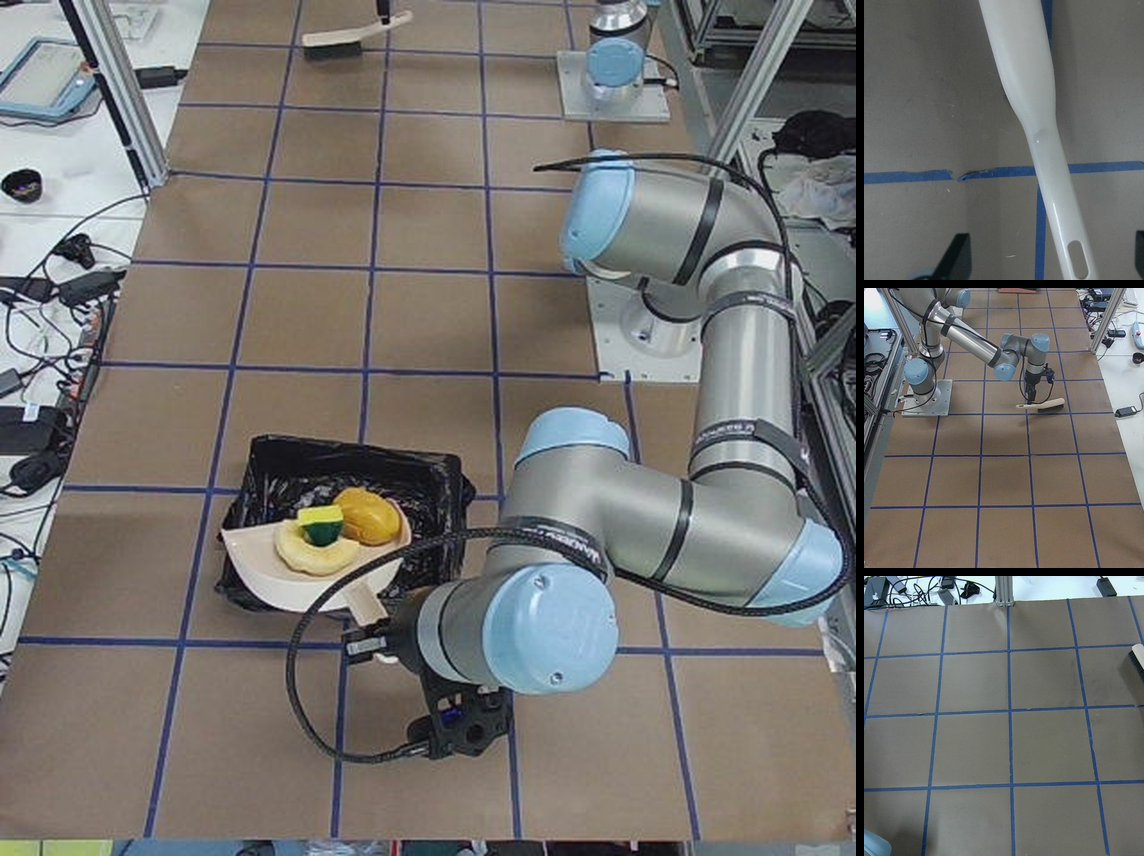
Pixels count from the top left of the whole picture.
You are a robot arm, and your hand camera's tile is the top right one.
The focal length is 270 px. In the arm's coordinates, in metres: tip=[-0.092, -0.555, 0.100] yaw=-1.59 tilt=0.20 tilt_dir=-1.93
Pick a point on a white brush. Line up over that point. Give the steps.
White brush: pixel (1031, 87)
Spot straight below the gripper: (1024, 185)
Offset right in the picture ≈ -0.005 m (measured parallel to the ground, though from here the point appears right of the landing spot)
Offset up in the picture ≈ 0.089 m
Picture right, in the arm's axes = (cos(yaw), sin(yaw)) = (cos(-1.59), sin(-1.59)) = (-0.019, -1.000)
Picture up, in the arm's axes = (-sin(yaw), cos(yaw)) = (1.000, -0.019)
Move = offset right · picture right + offset up · picture up = -0.005 · (-0.019, -1.000) + 0.089 · (1.000, -0.019) = (0.089, 0.003) m
Target = tip + move = (-0.092, -0.555) + (0.089, 0.003) = (-0.003, -0.552) m
Length of the move = √(0.089² + 0.003²) = 0.089 m
Lined up already (within 0.02 m)? 0.089 ≥ 0.02, so no
